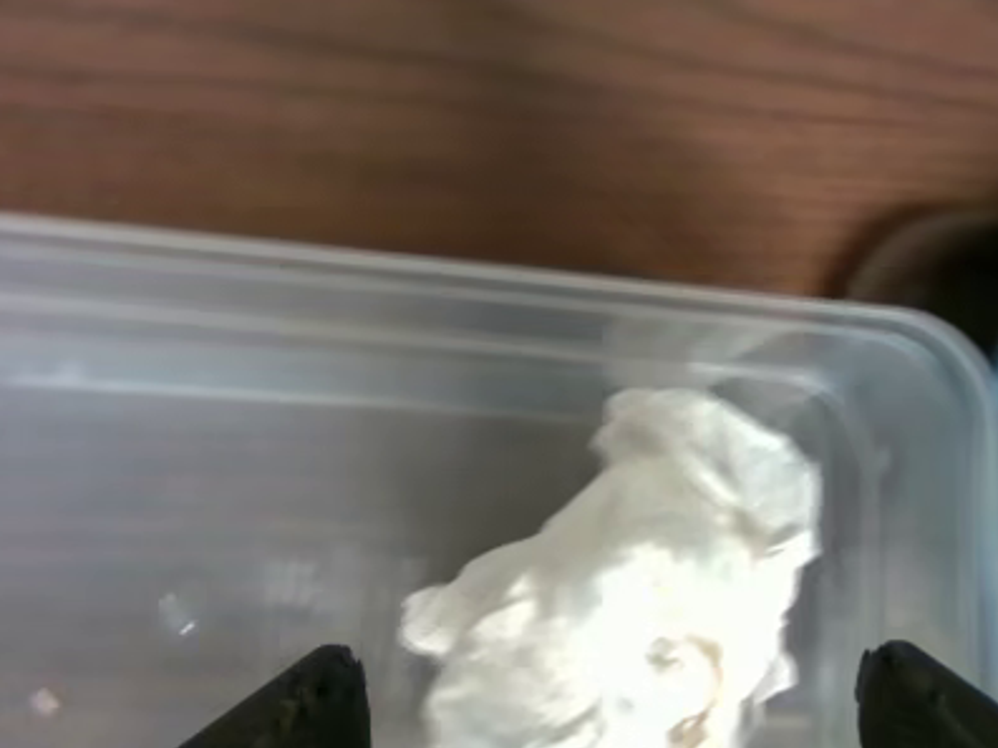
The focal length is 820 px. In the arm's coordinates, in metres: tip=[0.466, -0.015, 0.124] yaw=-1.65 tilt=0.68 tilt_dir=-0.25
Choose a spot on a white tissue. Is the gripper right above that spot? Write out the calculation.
White tissue: at (598, 633)
Going straight down, the gripper lands at: (552, 639)
Error right in the image ≈ 0.010 m
Error up in the image ≈ 0.002 m
Image right, in the arm's axes = (cos(yaw), sin(yaw)) = (cos(-1.65), sin(-1.65)) = (-0.079, -0.997)
Image up, in the arm's axes = (-sin(yaw), cos(yaw)) = (0.997, -0.079)
Move = error right × image right + error up × image up = 0.010 × (-0.079, -0.997) + 0.002 × (0.997, -0.079) = (0.001, -0.010) m
Target = tip + move = (0.466, -0.015) + (0.001, -0.010) = (0.467, -0.025) m
Distance to move = √(0.001² + (-0.010)²) = 0.010 m
Lined up (within 0.02 m)? 0.010 < 0.02, so yes
